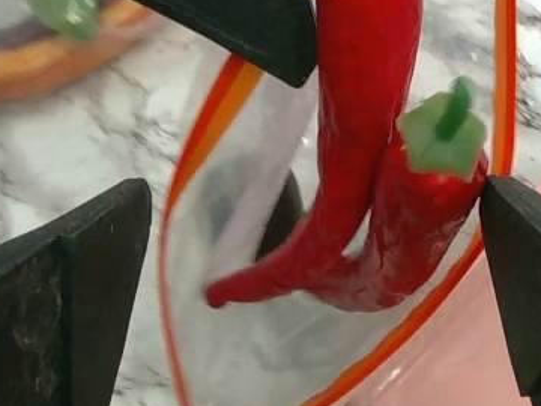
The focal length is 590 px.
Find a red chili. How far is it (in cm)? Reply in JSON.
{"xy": [421, 209], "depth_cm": 13.3}
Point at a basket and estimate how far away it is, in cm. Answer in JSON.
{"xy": [445, 397], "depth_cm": 31.9}
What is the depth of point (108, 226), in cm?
12.0
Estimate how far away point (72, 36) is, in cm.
39.4
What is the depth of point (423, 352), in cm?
33.4
